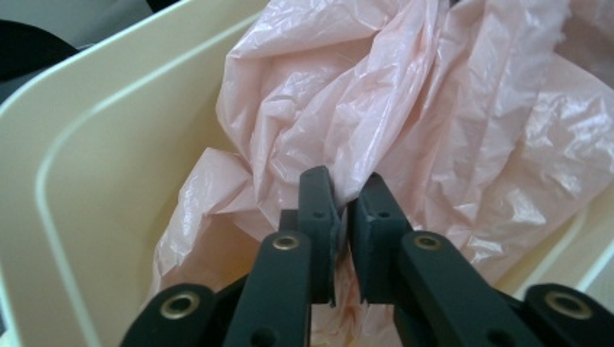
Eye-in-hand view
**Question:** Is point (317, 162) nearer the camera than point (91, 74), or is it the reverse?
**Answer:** point (317, 162)

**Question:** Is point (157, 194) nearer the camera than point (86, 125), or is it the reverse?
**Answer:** point (86, 125)

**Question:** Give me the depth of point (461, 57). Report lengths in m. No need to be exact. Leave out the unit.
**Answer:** 0.10

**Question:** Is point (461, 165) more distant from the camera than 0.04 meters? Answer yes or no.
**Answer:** yes

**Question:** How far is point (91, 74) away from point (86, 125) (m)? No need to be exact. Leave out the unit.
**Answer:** 0.02

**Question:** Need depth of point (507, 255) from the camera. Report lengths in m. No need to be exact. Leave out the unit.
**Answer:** 0.12

